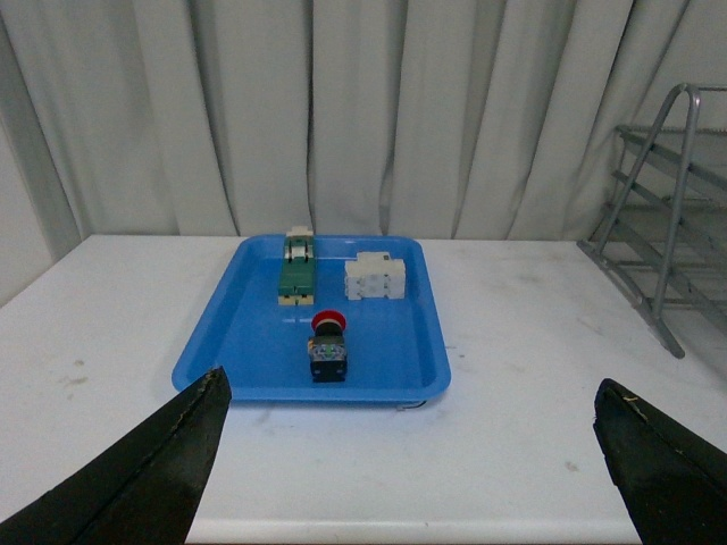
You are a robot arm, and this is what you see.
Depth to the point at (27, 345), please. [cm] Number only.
50.8
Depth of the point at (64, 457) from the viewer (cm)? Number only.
38.5
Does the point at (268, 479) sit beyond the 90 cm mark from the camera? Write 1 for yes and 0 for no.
0
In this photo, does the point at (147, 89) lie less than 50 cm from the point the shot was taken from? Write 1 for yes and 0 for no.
0
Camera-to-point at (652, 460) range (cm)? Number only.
8.1
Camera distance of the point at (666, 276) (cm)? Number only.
52.9
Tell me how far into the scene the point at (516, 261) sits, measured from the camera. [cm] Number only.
68.7
